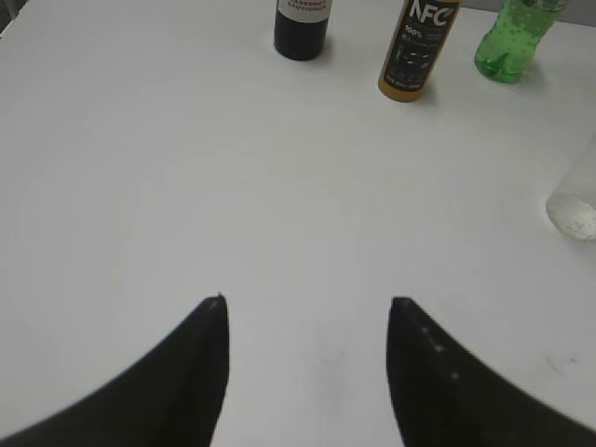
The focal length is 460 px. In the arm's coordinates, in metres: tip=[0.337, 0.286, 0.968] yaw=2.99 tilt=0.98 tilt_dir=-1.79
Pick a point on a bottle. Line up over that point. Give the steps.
Bottle: at (425, 22)
Spot straight below the gripper: below the image
Error right in the image ≈ 0.127 m
Error up in the image ≈ 0.358 m
Image right, in the arm's axes = (cos(yaw), sin(yaw)) = (cos(2.99), sin(2.99)) = (-0.989, 0.151)
Image up, in the arm's axes = (-sin(yaw), cos(yaw)) = (-0.151, -0.989)
Move = error right × image right + error up × image up = 0.127 × (-0.989, 0.151) + 0.358 × (-0.151, -0.989) = (-0.180, -0.335) m
Target = tip + move = (0.337, 0.286) + (-0.180, -0.335) = (0.157, -0.049) m
Length of the move = √((-0.180)² + (-0.335)²) = 0.380 m
Lined up already (within 0.02 m)? 0.380 ≥ 0.02, so no
